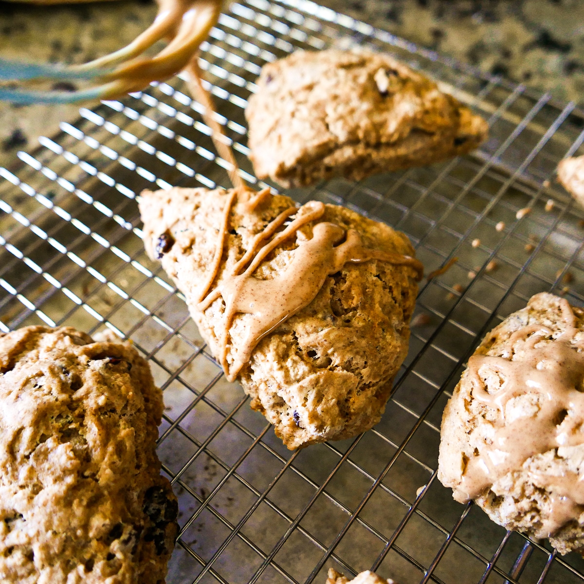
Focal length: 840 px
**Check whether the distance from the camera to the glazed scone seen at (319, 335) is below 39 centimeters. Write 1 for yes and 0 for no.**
1

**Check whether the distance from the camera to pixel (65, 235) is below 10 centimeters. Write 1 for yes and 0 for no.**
0

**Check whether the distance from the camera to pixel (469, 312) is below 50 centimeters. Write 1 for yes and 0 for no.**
1

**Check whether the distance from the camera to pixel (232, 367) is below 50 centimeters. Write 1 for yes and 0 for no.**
1

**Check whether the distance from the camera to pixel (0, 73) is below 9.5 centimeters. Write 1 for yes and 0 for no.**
0

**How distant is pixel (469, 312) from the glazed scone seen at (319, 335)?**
~3.1 inches.

